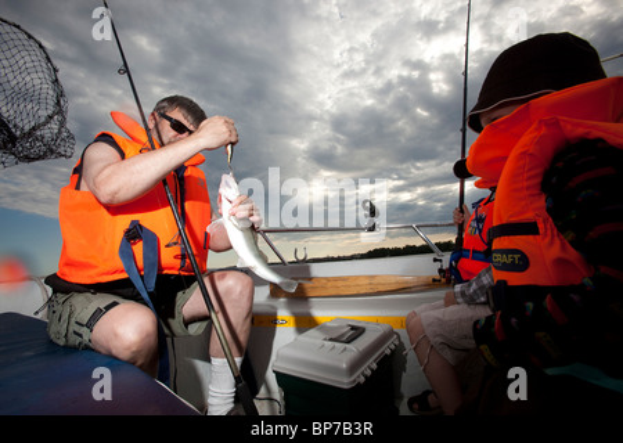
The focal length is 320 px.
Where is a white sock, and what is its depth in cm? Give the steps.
Location: (222, 386)
Opposite edges: (218, 414), (224, 359)
Size in pixels = √((224 − 218)² + (414 − 359)²) = 55 px
Actual size ≈ 19.3 cm
Distance = focal length × actual size / size in pixels = 320 × 19.3 / 55 = 112.3 cm
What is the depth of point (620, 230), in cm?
58.4
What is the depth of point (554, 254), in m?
0.711
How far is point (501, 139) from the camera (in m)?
0.891
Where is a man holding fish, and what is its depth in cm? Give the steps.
Location: (132, 218)
Opposite edges: (151, 373), (157, 104)
Size in pixels = √((157 − 151)² + (373 − 104)²) = 269 px
Actual size ≈ 85.2 cm
Distance = focal length × actual size / size in pixels = 320 × 85.2 / 269 = 101.4 cm
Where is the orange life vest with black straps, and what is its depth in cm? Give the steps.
Location: (148, 209)
Opposite edges: (61, 251), (206, 188)
Size in pixels = √((206 − 61)² + (251 − 188)²) = 158 px
Actual size ≈ 50.3 cm
Distance = focal length × actual size / size in pixels = 320 × 50.3 / 158 = 101.9 cm
